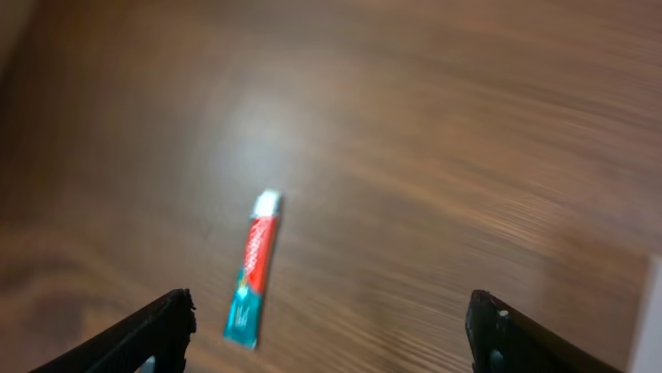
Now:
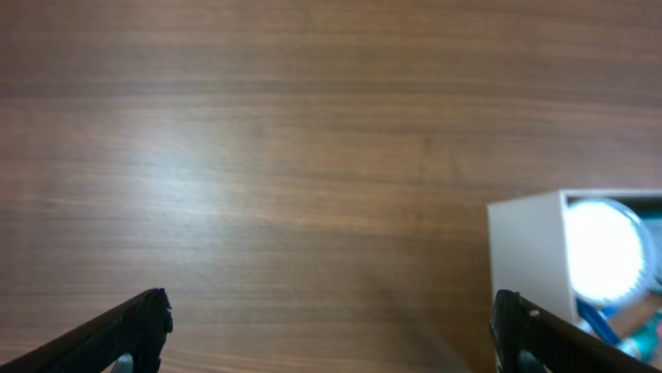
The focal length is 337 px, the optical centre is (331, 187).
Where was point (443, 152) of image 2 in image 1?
[622, 190]
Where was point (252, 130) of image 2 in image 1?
[435, 106]
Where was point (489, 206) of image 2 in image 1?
[656, 260]
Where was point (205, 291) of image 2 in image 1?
[347, 244]
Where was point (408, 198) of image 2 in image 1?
[570, 223]
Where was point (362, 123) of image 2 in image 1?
[546, 134]
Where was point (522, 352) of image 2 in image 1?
on the gripper
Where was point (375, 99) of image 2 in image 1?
[567, 115]
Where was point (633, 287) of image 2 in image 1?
out of view
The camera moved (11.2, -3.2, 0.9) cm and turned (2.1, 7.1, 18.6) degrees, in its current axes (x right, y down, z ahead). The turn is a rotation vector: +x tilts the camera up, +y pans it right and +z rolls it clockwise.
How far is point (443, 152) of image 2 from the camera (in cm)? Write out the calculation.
In image 1: (622, 190)
Lens distortion: small
Without the rotation = (622, 190) rotated by (-2.1, -7.1, -18.6) degrees = (545, 123)
Parallax in x = 545 - 443 = 102 px
Pixels from centre = 545 - 331 = 214 px
Depth = (focal length * move right - pixels from centre * move ahead) / parallax = (337 * 11.2 - 214 * 0.9) / 102 = (3774.4 - 192.6) / 102 = 3581.8 / 102 = 35.1 cm
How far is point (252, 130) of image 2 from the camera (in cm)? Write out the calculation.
In image 1: (435, 106)
Lens distortion: small
Without the rotation = (435, 106) rotated by (-2.1, -7.1, -18.6) degrees = (363, 99)
Parallax in x = 363 - 252 = 111 px
Pixels from centre = 363 - 331 = 32 px
Depth = (focal length * move right - pixels from centre * move ahead) / parallax = (337 * 11.2 - 32 * 0.9) / 111 = (3774.4 - 28.8) / 111 = 3745.6 / 111 = 33.7 cm
